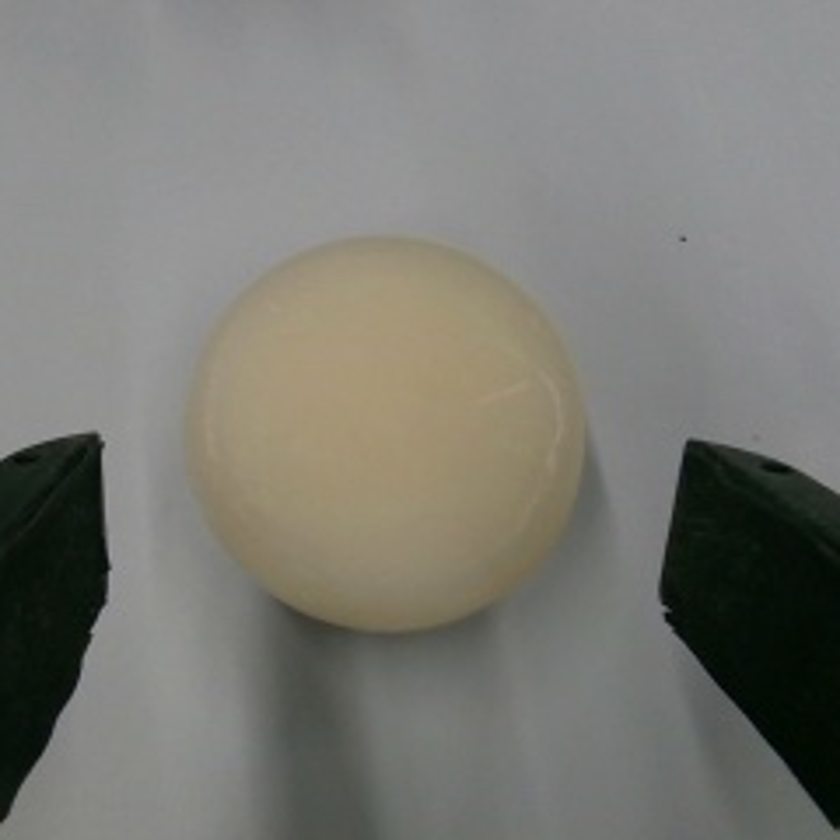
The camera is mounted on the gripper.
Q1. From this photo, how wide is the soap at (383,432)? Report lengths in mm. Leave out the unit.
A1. 61

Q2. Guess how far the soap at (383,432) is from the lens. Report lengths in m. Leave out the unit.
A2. 0.114

